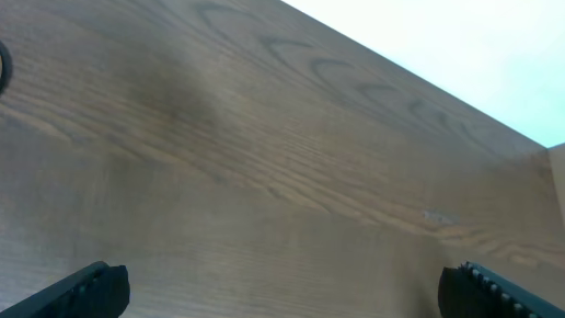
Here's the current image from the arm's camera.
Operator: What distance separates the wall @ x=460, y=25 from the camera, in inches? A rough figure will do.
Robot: 25 in
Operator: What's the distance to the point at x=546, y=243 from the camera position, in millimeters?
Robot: 816 mm
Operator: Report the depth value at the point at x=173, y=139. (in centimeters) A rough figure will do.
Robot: 44 cm
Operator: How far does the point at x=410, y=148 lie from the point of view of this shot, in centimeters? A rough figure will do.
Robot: 67 cm
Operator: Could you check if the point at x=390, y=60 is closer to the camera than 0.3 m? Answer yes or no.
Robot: no
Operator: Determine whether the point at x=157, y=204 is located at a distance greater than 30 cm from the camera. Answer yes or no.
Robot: yes
